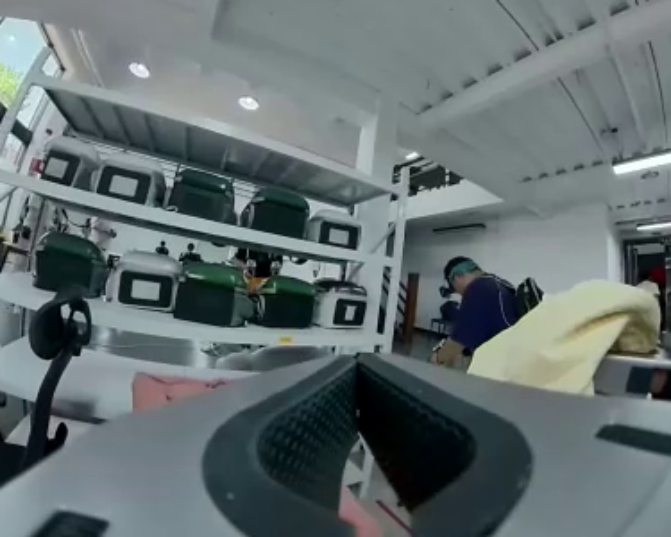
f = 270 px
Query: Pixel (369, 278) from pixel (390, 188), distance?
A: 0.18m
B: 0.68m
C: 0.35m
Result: B
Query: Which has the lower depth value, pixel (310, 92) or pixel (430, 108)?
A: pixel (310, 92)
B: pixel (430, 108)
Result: A
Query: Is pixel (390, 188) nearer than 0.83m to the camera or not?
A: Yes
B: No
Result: B
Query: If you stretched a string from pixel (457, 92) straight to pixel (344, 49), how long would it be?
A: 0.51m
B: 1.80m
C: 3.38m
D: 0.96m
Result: D
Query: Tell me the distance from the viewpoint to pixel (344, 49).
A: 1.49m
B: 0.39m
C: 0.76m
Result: A
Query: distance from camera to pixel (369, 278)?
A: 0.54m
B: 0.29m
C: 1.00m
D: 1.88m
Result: D
